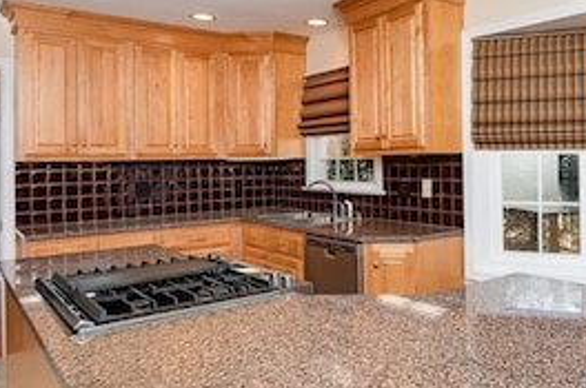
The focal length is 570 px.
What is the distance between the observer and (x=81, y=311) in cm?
166

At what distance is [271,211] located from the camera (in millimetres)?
4935

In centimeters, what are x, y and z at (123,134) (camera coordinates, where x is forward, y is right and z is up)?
(430, -114, 44)

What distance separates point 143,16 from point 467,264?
2.77 m

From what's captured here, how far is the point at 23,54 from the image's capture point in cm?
395

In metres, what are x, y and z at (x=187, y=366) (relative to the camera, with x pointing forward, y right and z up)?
(1.26, -0.20, -0.36)

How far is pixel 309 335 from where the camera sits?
1427 millimetres

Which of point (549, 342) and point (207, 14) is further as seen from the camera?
point (207, 14)

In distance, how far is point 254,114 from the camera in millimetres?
4671

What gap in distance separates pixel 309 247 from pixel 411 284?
793 mm

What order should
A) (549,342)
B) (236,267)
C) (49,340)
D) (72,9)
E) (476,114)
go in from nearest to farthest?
(549,342) → (49,340) → (236,267) → (476,114) → (72,9)

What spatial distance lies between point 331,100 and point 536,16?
1814 millimetres

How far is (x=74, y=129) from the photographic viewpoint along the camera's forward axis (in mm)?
4127

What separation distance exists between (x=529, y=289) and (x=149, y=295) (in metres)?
1.18

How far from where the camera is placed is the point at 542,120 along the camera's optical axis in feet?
9.16

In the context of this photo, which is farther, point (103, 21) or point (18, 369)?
point (103, 21)

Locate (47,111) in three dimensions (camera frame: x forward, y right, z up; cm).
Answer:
(403, -153, 55)

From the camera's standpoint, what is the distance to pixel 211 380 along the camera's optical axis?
118cm

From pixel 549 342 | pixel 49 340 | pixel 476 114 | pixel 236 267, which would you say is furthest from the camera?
pixel 476 114

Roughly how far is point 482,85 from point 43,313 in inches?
92.8

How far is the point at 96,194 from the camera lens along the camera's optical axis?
14.9ft

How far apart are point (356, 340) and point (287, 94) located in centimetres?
352

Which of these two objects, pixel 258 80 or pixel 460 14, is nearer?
pixel 460 14
